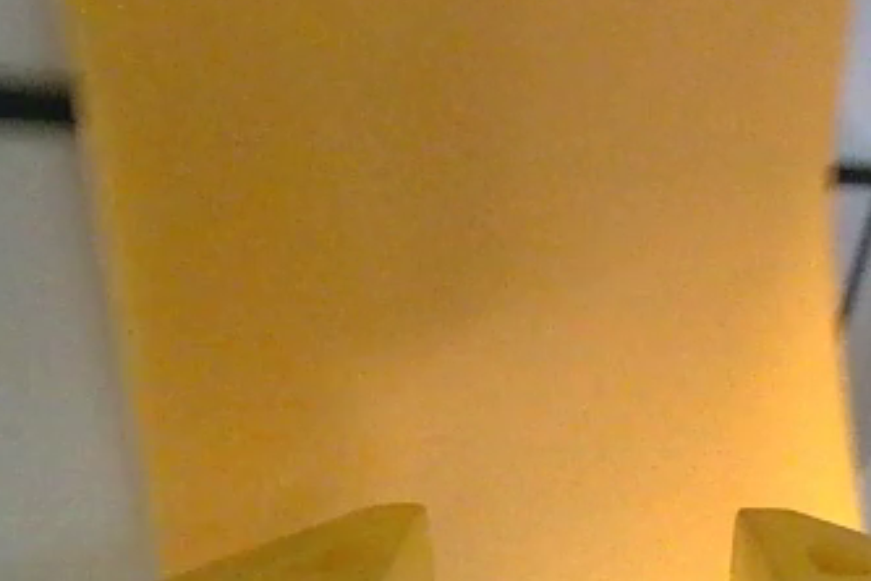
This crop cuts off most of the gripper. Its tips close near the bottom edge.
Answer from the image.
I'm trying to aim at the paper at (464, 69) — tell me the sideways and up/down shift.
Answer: Left: 1.1 cm, up: 3.9 cm
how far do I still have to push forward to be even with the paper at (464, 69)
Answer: Around 2.2 cm
